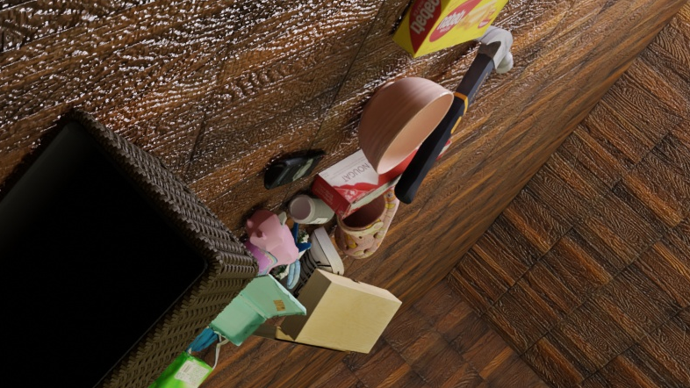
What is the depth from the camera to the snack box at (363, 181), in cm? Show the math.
Opposite edges: (328, 206), (416, 151)
Actual size across the line of sight ≈ 16.5 cm
Size in pixels = √((416 - 328)² + (206 - 151)²) = 104 px
Focal length ≈ 810 px
Depth = focal length · actual size / size in pixels = 810 · 16.5 / 104 = 128.5 cm
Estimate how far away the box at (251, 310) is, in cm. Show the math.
Opposite edges: (231, 343), (286, 288)
Actual size across the line of sight ≈ 11.4 cm
Size in pixels = √((286 - 231)² + (343 - 288)²) = 78 px
Depth = focal length · actual size / size in pixels = 810 · 11.4 / 78 = 118.4 cm
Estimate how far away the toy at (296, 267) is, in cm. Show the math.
Opposite edges: (305, 230), (280, 281)
Actual size across the line of sight ≈ 9.5 cm
Size in pixels = √((305 - 280)² + (281 - 230)²) = 57 px
Depth = focal length · actual size / size in pixels = 810 · 9.5 / 57 = 135.0 cm
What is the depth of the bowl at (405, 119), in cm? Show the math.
Opposite edges: (449, 90), (376, 173)
Actual size across the line of sight ≈ 15.3 cm
Size in pixels = √((449 - 376)² + (173 - 90)²) = 111 px
Depth = focal length · actual size / size in pixels = 810 · 15.3 / 111 = 111.6 cm
